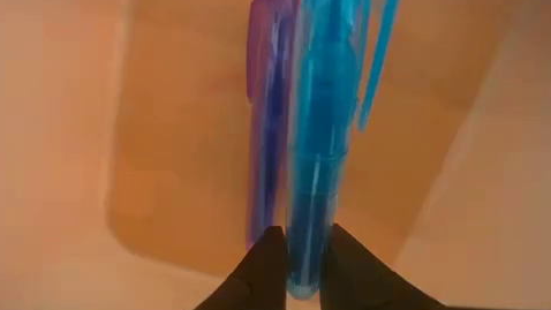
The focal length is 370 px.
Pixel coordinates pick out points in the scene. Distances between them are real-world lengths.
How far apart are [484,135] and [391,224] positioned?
4.0 cm

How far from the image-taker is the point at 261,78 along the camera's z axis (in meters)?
0.112

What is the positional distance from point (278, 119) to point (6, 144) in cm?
9.9

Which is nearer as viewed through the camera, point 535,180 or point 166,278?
point 535,180

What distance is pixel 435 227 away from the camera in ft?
0.419

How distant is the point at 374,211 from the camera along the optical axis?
0.127 m

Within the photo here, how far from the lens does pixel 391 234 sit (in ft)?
0.424

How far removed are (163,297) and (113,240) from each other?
0.102 ft

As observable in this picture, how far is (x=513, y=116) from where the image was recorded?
11.4cm

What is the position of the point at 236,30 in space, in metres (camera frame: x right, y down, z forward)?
(-0.011, -0.036, 0.111)

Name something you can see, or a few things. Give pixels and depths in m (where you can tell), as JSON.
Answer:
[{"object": "flat orange plastic tray", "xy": [35, 130], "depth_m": 0.127}, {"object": "translucent blue plastic marker", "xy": [321, 119]}, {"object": "thin purple marker", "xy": [270, 106], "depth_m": 0.114}]

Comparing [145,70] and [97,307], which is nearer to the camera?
[145,70]

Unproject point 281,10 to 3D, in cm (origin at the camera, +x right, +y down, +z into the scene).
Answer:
(0.2, -3.9, 10.5)

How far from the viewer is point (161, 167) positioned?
128 millimetres

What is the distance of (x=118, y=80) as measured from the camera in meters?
0.119

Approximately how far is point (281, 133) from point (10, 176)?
10.3 centimetres

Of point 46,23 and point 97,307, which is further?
point 97,307

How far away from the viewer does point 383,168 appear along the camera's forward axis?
12.2 cm
